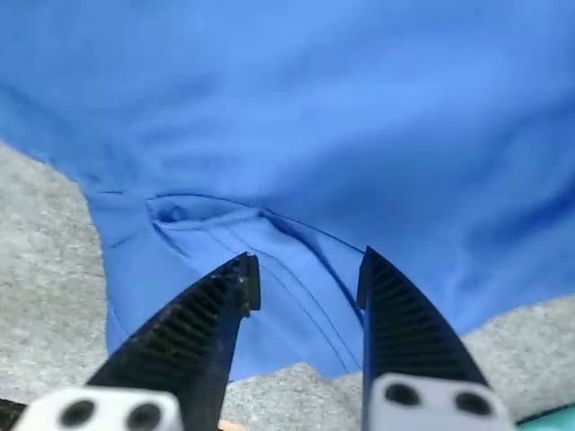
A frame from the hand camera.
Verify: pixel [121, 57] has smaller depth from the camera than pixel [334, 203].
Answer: Yes
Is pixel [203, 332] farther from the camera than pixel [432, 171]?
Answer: No
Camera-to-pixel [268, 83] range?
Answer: Approx. 12.4 centimetres
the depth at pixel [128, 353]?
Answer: Approx. 8.8 centimetres
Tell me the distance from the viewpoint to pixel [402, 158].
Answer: Approx. 13.4 centimetres
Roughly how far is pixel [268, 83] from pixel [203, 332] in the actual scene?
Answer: Approx. 7.4 centimetres
